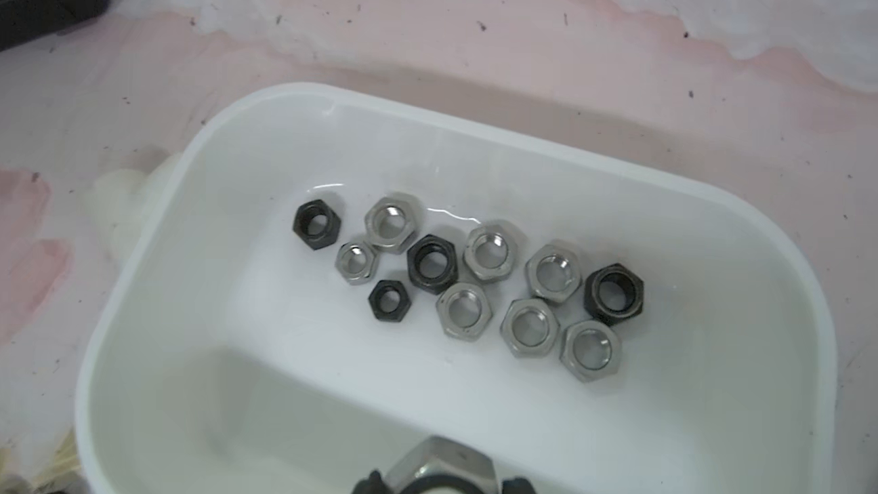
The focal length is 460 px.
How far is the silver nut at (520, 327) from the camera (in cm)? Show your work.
Actual size ≈ 2.6 cm
Edges: (500, 327), (559, 327)
Size in pixels = 559 - 500 = 59 px
Distance = focal length · actual size / size in pixels = 460 · 2.6 / 59 = 20.3 cm
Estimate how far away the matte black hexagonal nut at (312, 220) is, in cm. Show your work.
Actual size ≈ 2.5 cm
Edges: (299, 206), (334, 242)
Size in pixels = √((334 - 299)² + (242 - 206)²) = 50 px
Distance = focal length · actual size / size in pixels = 460 · 2.5 / 50 = 23.0 cm
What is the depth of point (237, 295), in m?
0.230
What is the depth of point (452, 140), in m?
0.182
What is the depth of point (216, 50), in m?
0.282
